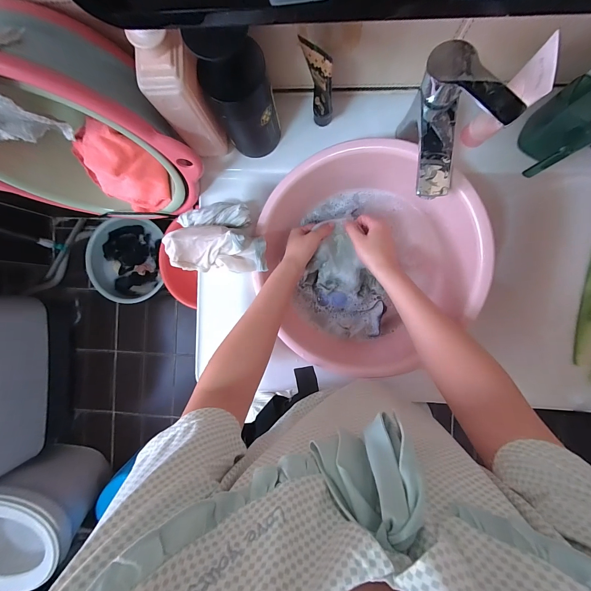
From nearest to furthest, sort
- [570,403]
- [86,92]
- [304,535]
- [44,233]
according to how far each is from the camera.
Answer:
[304,535] < [86,92] < [570,403] < [44,233]

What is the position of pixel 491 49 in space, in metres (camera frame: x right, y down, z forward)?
(0.245, -0.307, 0.359)

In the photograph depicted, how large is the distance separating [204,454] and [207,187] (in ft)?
1.377

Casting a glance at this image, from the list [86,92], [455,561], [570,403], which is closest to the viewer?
[455,561]

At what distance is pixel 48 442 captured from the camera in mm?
1397

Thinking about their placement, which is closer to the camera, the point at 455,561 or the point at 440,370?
the point at 455,561

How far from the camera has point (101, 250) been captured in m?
1.365

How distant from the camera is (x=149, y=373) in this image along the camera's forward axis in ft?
4.917

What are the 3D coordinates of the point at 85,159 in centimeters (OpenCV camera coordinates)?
(-36.7, -23.7, 50.2)

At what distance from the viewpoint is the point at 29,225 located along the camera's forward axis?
136.4 cm

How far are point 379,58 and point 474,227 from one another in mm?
277

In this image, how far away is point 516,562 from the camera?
158mm

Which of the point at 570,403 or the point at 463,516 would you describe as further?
the point at 570,403

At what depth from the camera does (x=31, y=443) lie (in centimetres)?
132.9

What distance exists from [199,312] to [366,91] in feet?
1.510

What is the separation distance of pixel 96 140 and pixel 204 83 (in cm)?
25.8

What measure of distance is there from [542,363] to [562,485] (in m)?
0.377

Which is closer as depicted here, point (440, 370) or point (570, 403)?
point (440, 370)

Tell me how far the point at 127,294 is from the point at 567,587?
1.568 m

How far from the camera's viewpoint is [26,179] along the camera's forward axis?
1.563ft

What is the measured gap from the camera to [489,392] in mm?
305

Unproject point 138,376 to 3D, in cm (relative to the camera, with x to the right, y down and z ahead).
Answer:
(-80.8, 41.9, 148.2)

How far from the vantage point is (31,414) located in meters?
1.355
